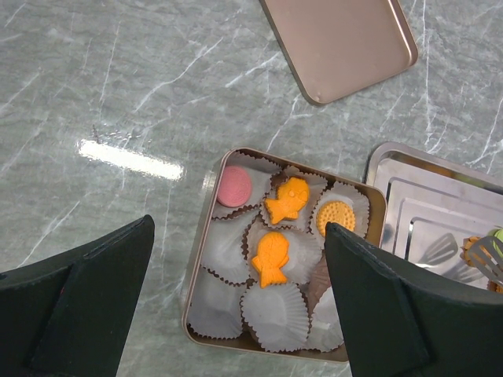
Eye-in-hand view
Prompt: Assuming the lens faces south, is the pink cookie seen at column 234, row 190 west or east of the round orange cookie seen at column 338, row 212?
[A] east
[B] west
Response: A

Prompt: To drag a cursor across this photo from the pink cookie seen at column 234, row 190 to the round orange cookie seen at column 338, row 212, which way would you move the mouse, left or right?
[A] right
[B] left
Response: A

